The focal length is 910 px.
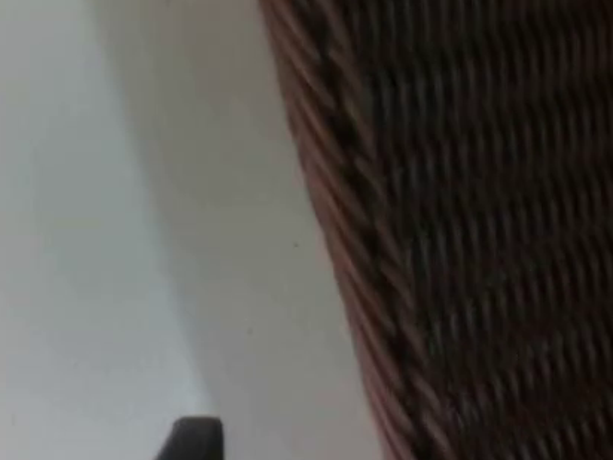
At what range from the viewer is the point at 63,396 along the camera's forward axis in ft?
0.809

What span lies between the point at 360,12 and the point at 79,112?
0.085m

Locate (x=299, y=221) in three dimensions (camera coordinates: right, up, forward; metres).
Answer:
(-0.002, 0.003, 0.273)

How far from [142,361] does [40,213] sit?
0.050 m

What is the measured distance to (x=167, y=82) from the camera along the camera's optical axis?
10.22 inches

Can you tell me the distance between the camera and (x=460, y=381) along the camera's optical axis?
0.271 metres

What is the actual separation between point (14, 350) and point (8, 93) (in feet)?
0.228

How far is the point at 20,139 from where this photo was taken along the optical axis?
0.802ft

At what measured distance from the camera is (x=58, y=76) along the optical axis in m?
0.249

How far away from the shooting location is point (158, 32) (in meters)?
0.259

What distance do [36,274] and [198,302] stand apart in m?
0.046

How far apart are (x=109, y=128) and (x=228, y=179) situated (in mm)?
37

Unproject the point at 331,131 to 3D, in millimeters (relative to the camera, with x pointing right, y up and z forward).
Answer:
(7, 28, 260)

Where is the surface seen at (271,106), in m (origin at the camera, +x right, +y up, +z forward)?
(-0.010, 0.037, 0.271)

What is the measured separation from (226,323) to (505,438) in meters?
0.089

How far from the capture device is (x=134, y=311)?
254 mm

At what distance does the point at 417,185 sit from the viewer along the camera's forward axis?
0.268m

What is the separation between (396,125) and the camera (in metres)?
0.266
